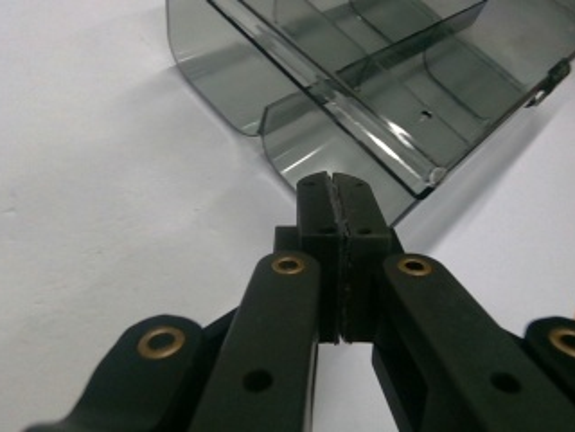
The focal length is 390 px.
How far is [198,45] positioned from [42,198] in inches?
3.11

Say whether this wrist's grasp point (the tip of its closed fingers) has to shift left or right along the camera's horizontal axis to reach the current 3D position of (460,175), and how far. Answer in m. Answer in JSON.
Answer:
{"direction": "right", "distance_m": 0.077}

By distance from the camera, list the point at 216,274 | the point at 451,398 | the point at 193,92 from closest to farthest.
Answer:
the point at 451,398
the point at 216,274
the point at 193,92

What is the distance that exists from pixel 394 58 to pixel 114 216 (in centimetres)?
15.3

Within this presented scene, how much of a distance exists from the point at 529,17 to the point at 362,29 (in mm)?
96

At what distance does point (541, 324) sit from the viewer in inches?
2.36

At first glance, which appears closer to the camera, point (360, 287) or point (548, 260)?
point (360, 287)

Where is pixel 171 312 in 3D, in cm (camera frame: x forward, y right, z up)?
(12.3, -3.6, -3.0)

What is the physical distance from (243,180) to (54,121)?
7.2 centimetres

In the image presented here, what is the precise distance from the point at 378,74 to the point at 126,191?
0.438 ft

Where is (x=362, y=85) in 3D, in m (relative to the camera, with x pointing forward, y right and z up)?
(0.190, 0.037, 0.064)

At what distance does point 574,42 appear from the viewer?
206 mm

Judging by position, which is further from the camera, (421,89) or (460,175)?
(421,89)

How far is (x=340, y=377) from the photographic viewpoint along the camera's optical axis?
0.13 meters

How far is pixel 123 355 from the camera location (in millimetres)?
58

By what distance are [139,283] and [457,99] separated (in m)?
0.19

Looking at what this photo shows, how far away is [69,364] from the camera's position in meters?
0.11

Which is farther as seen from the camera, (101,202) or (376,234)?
(101,202)

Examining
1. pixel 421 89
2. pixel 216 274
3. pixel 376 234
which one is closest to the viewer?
pixel 376 234

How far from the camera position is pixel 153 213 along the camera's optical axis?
139 millimetres

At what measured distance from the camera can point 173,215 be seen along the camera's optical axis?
14.0cm

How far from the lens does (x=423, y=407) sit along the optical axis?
6.6 centimetres

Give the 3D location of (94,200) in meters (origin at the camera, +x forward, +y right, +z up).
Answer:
(0.135, -0.066, 0.005)

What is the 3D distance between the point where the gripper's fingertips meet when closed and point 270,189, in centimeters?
5.1

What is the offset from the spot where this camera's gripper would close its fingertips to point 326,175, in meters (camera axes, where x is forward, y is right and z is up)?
(0.008, 0.002, 0.007)

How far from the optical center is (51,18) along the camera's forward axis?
17.3 centimetres

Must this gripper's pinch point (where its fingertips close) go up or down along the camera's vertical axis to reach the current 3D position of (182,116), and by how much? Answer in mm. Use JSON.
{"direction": "up", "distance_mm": 37}
